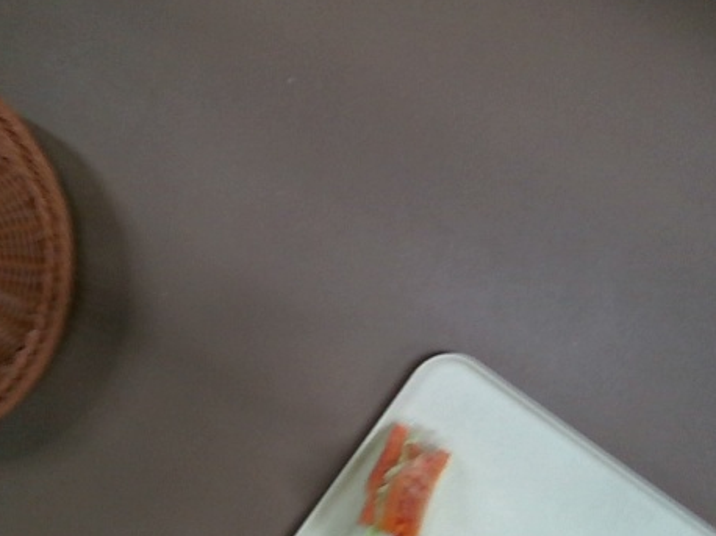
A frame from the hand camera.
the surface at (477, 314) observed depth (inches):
19.0
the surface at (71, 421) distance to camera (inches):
18.6
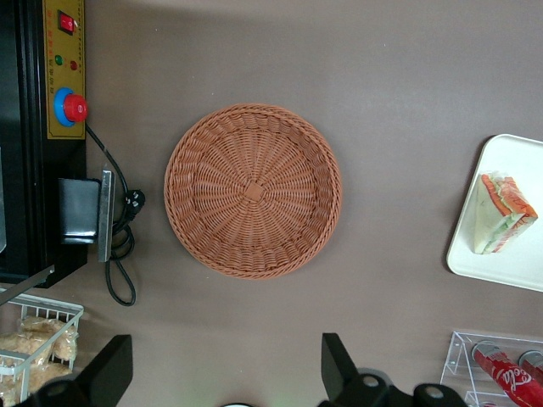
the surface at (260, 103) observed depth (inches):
22.1
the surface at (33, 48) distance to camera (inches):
17.3
